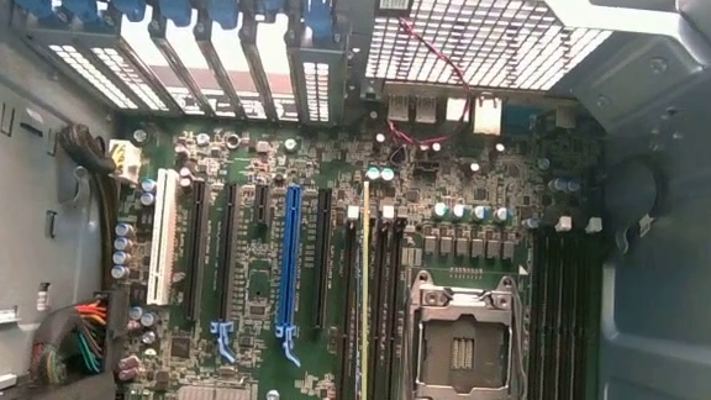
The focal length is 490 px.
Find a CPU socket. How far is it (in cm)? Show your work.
Position in the image: (462, 338)
Edge pixels: (407, 349), (522, 356)
Size in pixels = √((522 - 407)² + (356 - 349)²) = 115 px
True size ≈ 7.7 cm
Depth = focal length × true size / size in pixels = 490 × 7.7 / 115 = 32.8 cm
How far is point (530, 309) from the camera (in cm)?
32.5
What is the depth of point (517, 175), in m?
0.33
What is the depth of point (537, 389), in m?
0.32
